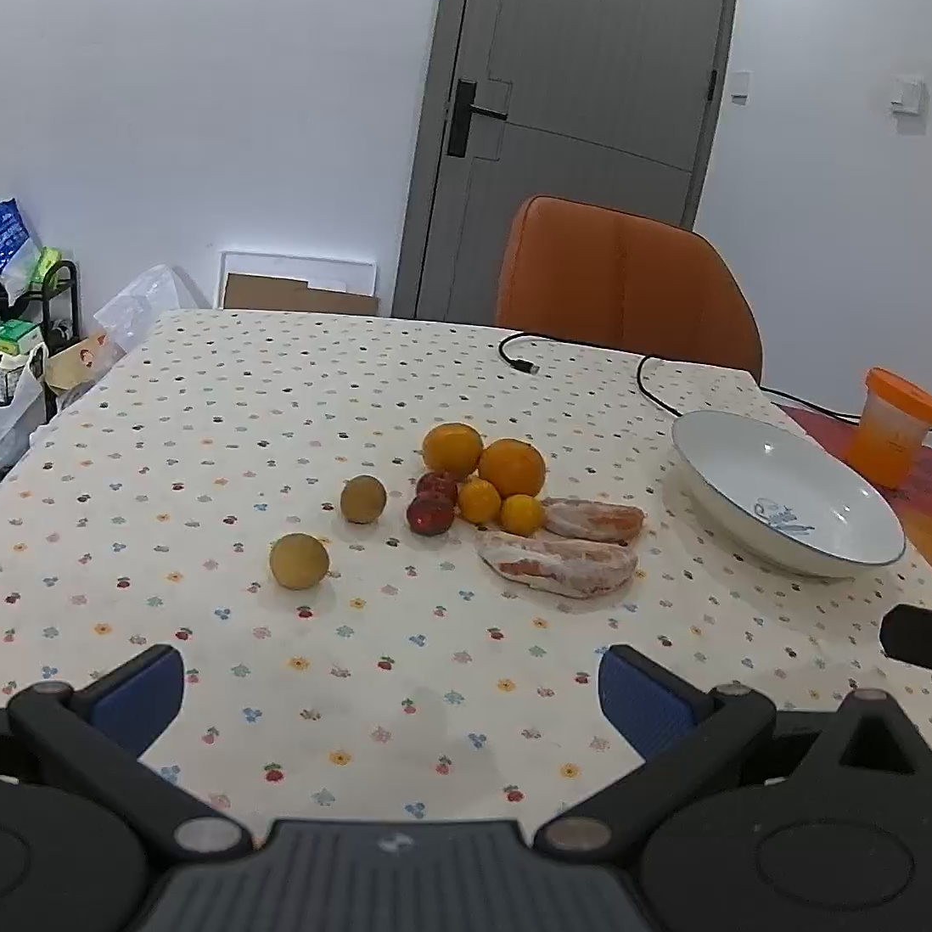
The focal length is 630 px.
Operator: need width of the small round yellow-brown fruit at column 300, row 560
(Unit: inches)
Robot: 1.1 inches
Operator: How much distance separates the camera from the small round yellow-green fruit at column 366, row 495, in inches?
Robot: 13.6 inches
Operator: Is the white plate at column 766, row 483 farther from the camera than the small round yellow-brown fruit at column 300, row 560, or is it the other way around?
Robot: the white plate
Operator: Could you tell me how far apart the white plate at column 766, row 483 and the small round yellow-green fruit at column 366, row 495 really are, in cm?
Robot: 34.6 centimeters
